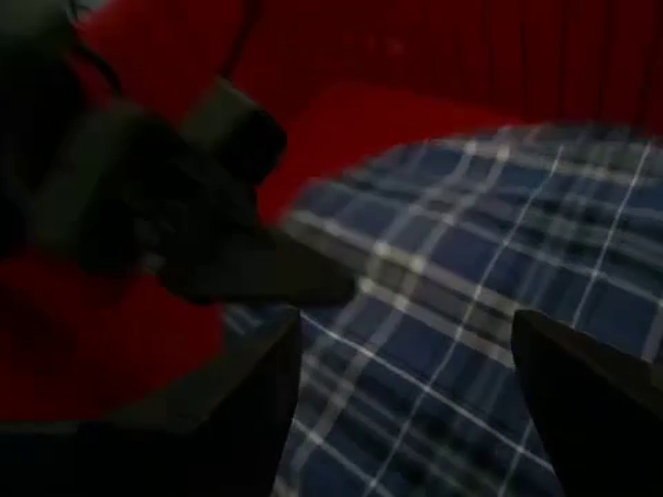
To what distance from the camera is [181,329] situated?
40.9 cm

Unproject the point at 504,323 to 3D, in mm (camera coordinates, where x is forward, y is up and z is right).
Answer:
(183, -31, 72)

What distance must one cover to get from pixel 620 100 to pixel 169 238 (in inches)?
12.87

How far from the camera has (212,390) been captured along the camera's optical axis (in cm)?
6.9

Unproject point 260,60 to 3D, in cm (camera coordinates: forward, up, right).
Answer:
(48.6, 19.8, -7.4)

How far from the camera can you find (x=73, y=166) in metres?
0.165

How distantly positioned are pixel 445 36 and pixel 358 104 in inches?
5.42

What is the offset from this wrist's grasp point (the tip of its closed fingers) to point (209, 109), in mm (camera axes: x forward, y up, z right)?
(152, 97, -87)

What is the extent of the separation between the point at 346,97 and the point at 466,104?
0.502 feet

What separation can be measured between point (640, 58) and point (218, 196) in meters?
0.292

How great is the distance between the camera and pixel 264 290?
193mm

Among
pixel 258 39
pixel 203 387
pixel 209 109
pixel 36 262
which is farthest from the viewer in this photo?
pixel 258 39

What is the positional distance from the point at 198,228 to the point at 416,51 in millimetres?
327

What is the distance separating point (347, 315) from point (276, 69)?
382 millimetres

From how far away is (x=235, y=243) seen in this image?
204mm

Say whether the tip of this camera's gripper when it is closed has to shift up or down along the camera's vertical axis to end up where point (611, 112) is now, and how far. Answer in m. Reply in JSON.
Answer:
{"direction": "up", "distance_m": 0.124}

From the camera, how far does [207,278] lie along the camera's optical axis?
0.645 feet

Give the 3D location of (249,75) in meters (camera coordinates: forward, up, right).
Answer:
(0.484, 0.181, -0.085)

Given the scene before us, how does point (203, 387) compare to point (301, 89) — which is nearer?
point (203, 387)

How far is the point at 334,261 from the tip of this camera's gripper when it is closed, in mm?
95

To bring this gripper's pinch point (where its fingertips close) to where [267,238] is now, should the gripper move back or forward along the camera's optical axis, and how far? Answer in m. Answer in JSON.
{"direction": "forward", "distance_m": 0.096}

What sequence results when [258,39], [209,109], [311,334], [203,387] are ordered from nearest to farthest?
[203,387], [311,334], [209,109], [258,39]

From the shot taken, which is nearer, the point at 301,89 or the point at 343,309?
the point at 343,309

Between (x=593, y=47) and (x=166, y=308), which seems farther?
(x=166, y=308)

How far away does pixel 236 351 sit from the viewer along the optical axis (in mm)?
84

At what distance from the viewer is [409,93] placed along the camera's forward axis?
1.553ft

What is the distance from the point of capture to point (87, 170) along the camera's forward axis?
163mm
